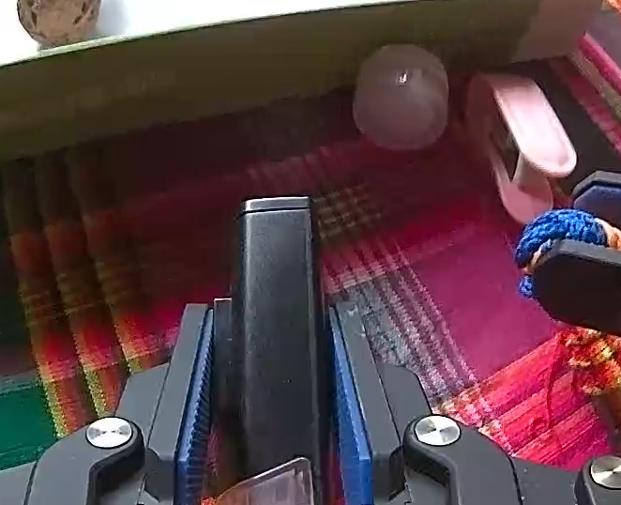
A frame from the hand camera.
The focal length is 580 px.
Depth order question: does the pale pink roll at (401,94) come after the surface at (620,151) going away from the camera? Nope
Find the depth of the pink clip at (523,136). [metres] It's roughly 0.147m from the lens.
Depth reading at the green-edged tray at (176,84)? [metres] Looks like 0.143m.
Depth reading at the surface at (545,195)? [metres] Roughly 0.157m from the viewpoint.
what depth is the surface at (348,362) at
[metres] About 0.101m.
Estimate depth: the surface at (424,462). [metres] I'd estimate 0.078m.
